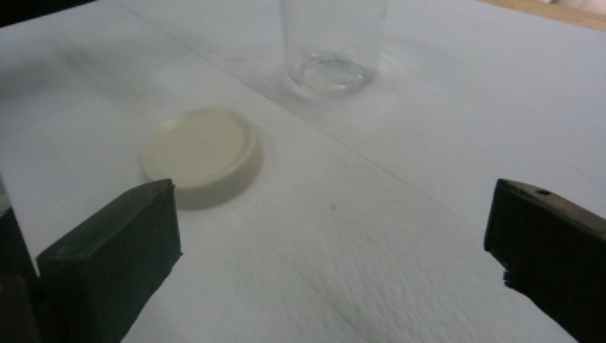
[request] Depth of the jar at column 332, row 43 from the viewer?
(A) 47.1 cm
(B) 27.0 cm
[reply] B
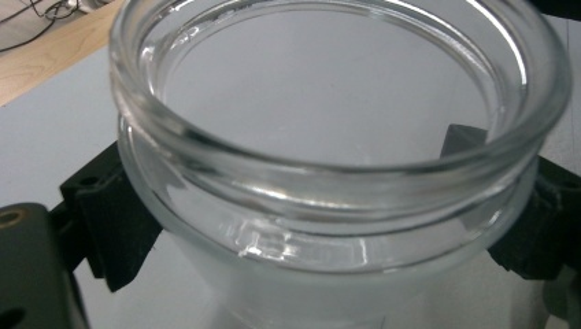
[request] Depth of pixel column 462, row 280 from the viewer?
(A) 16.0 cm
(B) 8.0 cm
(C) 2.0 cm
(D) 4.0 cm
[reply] A
